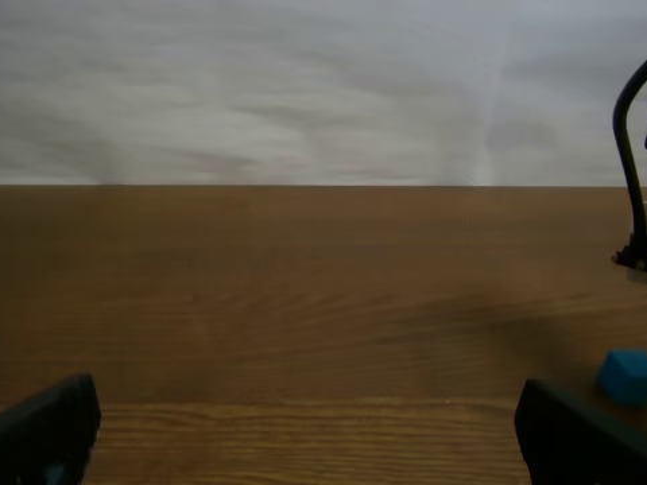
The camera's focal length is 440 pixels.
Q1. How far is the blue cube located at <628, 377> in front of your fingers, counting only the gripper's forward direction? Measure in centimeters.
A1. About 16.9 centimeters, forward only.

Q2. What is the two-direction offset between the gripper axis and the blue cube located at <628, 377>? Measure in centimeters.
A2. Move the gripper 21.5 centimeters right and 14.2 centimeters down.

